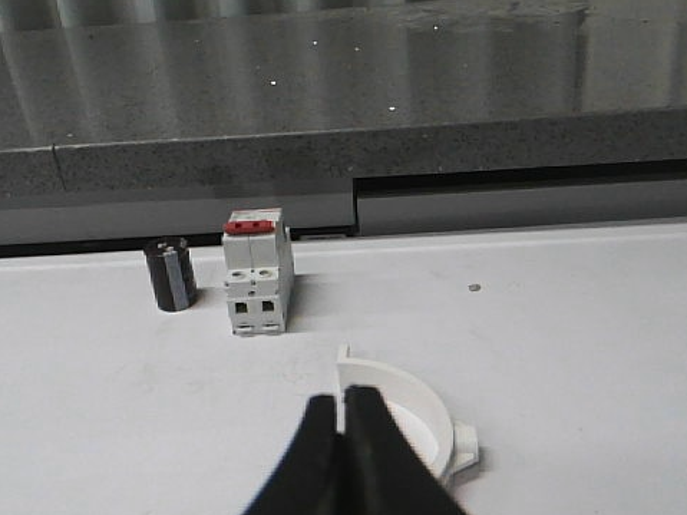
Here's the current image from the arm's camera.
pixel [653, 235] z distance from camera: 55.2 centimeters
viewer distance to pixel [352, 224]: 59.5 centimeters
pixel [402, 409] distance from viewpoint: 39.2 centimeters
estimated depth of pixel [204, 260]: 57.2 centimeters
viewer distance to pixel [492, 125]: 52.4 centimeters
distance from camera to pixel [637, 118]: 51.6 centimeters
measured depth of pixel [448, 329]: 46.1 centimeters
